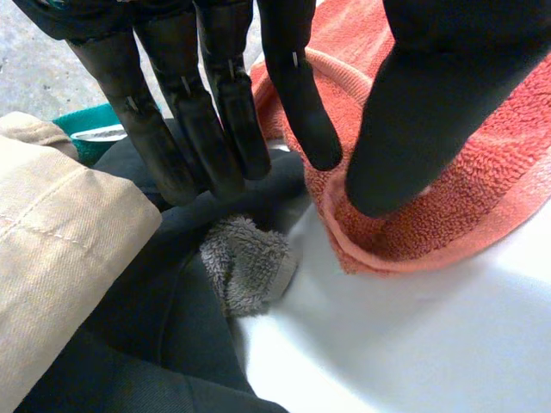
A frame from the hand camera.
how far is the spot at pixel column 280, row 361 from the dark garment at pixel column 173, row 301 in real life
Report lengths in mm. approx. 56mm
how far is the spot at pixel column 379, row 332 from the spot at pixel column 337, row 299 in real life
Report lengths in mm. approx. 23mm
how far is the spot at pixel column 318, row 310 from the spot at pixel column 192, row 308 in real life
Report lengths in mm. approx. 58mm
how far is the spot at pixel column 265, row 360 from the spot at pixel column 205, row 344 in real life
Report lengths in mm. approx. 30mm
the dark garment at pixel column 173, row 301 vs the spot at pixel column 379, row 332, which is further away the dark garment at pixel column 173, row 301
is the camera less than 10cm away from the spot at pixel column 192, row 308 no
